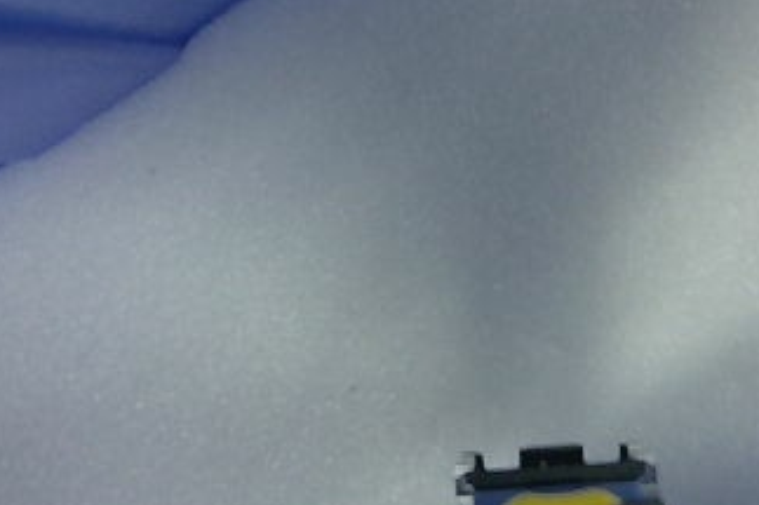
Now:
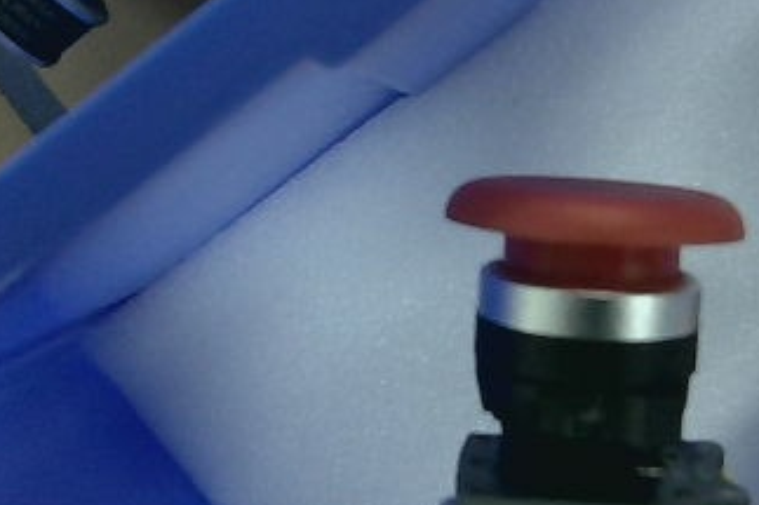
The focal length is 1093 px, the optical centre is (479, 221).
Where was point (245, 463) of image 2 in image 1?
out of view
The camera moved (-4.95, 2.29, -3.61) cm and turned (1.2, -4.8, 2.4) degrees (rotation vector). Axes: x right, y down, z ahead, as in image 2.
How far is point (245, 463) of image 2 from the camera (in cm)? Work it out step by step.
Same point in image 1: out of view, so can't triangulate
Depth by eye ~ 24.5 cm
